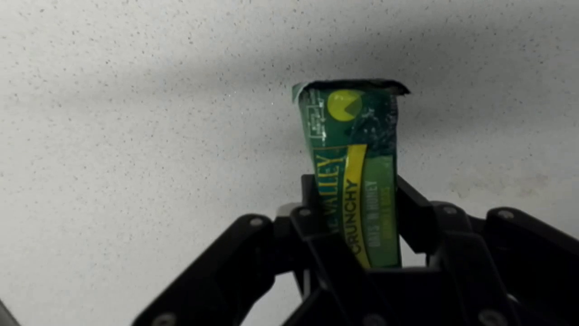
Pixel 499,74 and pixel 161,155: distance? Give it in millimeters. 391 mm
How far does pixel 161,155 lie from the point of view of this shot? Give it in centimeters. 38.6 cm
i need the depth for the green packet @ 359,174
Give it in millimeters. 139 mm
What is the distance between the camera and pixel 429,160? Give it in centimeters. 41.5 cm
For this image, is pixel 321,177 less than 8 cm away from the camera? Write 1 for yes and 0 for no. 0
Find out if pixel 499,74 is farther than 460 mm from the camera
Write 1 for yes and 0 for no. 0
